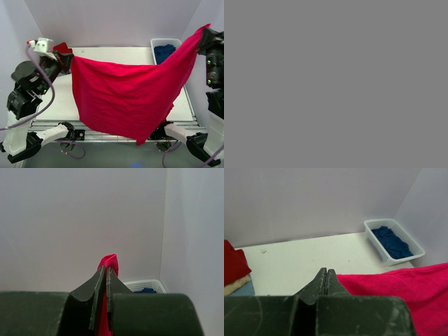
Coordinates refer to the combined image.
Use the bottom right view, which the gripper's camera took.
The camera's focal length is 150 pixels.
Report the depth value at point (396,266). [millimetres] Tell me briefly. The photo places point (396,266) at a depth of 874 mm.
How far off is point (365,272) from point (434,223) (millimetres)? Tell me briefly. The straight-line distance between point (434,223) and point (365,272) is 467 mm.
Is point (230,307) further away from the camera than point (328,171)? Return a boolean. False
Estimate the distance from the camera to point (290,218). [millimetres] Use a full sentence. As far as I can tell, point (290,218) is 750 mm from the camera.
